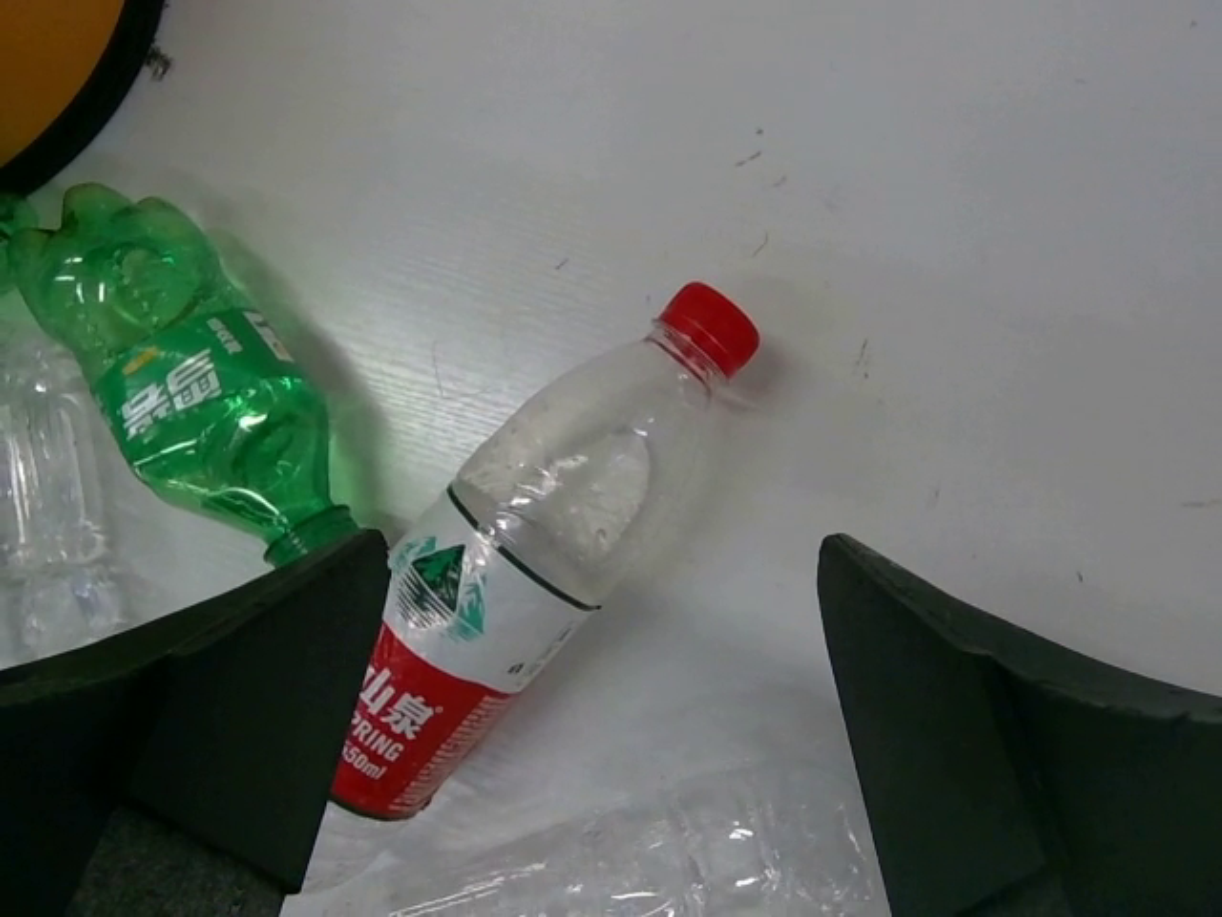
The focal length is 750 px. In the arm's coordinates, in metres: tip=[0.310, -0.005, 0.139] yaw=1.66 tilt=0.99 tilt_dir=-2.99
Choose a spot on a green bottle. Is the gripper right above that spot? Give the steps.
Green bottle: at (214, 415)
Where the gripper would land: (645, 546)
Offset right in the image ≈ -0.135 m
Offset up in the image ≈ 0.041 m
Image right, in the arm's axes = (cos(yaw), sin(yaw)) = (cos(1.66), sin(1.66)) = (-0.089, 0.996)
Image up, in the arm's axes = (-sin(yaw), cos(yaw)) = (-0.996, -0.089)
Move = offset right × image right + offset up × image up = -0.135 × (-0.089, 0.996) + 0.041 × (-0.996, -0.089) = (-0.029, -0.138) m
New position = tip + move = (0.310, -0.005) + (-0.029, -0.138) = (0.281, -0.143) m
Length of the move = √((-0.029)² + (-0.138)²) = 0.141 m
Lined up (within 0.02 m)? 0.141 ≥ 0.02, so no
